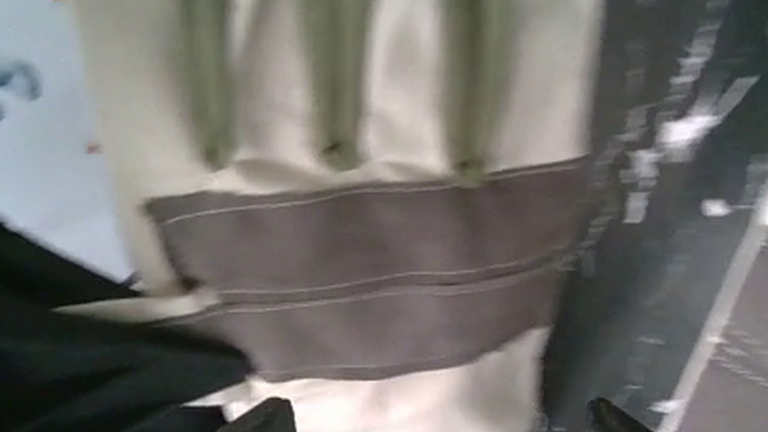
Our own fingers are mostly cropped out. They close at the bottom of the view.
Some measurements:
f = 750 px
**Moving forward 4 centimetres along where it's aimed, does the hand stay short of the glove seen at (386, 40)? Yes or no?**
Yes

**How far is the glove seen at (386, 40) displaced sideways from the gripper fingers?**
Left by 0.014 metres

